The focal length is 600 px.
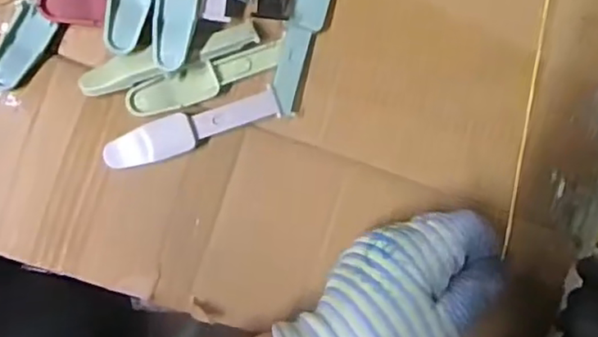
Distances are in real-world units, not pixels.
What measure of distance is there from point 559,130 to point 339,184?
15.3 centimetres

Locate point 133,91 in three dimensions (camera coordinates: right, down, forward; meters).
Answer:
(-0.095, -0.044, 0.346)

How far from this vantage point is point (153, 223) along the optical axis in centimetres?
35.9

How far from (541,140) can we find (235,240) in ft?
0.691

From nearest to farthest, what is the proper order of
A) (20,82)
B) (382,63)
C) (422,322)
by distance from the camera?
(422,322) → (20,82) → (382,63)

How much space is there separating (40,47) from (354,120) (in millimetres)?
191

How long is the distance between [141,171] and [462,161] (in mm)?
204

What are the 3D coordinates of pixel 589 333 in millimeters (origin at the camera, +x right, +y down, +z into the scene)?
(168, 96, 356)

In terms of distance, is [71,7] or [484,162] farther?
[484,162]

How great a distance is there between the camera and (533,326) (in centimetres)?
40.7

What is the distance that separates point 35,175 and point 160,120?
3.21 inches

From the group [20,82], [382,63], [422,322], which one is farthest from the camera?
[382,63]

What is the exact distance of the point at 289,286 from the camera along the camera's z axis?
37.5 cm

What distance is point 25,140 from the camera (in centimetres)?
34.8

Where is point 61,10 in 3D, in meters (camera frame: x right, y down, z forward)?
(-0.132, -0.088, 0.332)

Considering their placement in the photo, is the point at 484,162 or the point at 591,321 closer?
the point at 591,321

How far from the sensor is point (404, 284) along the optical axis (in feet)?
0.999

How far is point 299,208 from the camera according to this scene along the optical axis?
0.377 metres

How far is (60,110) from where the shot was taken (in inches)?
13.62

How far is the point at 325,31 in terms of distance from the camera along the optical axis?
1.244 feet

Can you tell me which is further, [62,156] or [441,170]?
[441,170]

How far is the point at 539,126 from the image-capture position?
1.321 feet

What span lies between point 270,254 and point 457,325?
0.121 meters
